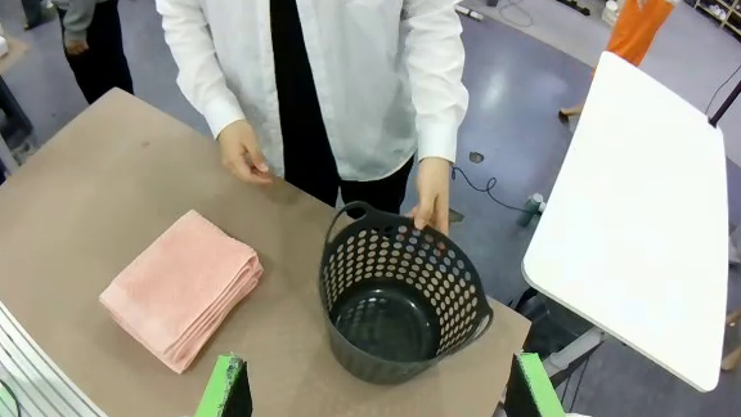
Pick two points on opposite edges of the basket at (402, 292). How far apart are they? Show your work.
Real span ≈ 25.9 cm
Opposite edges: (327, 321), (457, 246)
Span in the image = √((457 - 327)² + (321 - 246)²) = 150 px
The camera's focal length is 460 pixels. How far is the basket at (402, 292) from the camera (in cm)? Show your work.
Distance = focal length · real span / span in the image = 460 · 25.9 / 150 = 79.4 cm
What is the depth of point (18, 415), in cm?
76.3
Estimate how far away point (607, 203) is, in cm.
108.0
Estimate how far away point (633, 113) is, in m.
1.318
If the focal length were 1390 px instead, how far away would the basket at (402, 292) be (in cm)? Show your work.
Distance = focal length · real span / span in the image = 1390 · 25.9 / 150 = 240.0 cm
